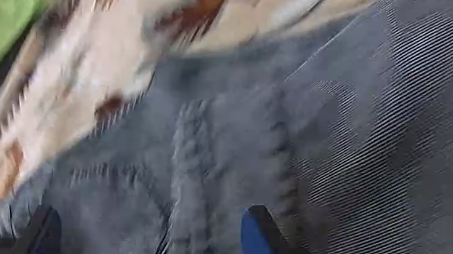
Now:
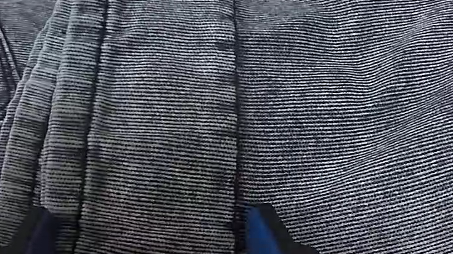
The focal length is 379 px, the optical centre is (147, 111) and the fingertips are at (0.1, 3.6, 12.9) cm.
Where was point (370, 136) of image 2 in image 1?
[399, 181]
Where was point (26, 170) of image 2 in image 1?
out of view
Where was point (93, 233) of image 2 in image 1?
out of view
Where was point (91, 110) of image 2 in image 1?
[209, 223]
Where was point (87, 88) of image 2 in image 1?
[204, 210]
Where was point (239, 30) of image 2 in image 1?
[287, 131]
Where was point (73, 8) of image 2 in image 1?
[184, 157]
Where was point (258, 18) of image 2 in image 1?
[299, 113]
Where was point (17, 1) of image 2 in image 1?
[154, 151]
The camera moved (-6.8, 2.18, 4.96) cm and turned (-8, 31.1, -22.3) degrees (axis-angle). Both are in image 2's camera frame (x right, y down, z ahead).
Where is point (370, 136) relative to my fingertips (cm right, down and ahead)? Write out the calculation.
In image 1: (399, 181)
Lens distortion: noticeable, but triangulation still works here
Without the rotation = (399, 181) rotated by (8, -31.1, 22.3) degrees = (139, 159)
Shift in x = 139 − 370 = -231 px
Pixels from centre = 139 − 147 = -8 px
Depth = (focal length × move right − pixels from centre × move ahead) ÷ shift = (379 × (-6.8) − (-8) × 4.96) ÷ (-231) = (-2577.2 − (-39.68)) ÷ (-231) = -2537.52 ÷ (-231) = 11.0 cm
Right of the camera ≈ 7.4 cm
Down from the camera ≈ 0.8 cm
Offset = (right, down, depth) − fingertips = (7.4, 0.8, 11.0) − (0.1, 3.6, 12.9) = (7.3, -2.8, -1.9) cm
Is that point where the fingertips would close? no
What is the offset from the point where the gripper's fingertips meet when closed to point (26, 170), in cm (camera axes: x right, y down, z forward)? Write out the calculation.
In image 1: out of view, so can't triangulate
Estimated depth ≈ 12.9 cm
Right of the camera ≈ -4.3 cm
Down from the camera ≈ 2.1 cm
Offset = (right, down, depth) − fingertips = (-4.3, 2.1, 12.9) − (0.1, 3.6, 12.9) = (-4.4, -1.5, 0.0) cm
Is that point where the fingertips would close? maybe
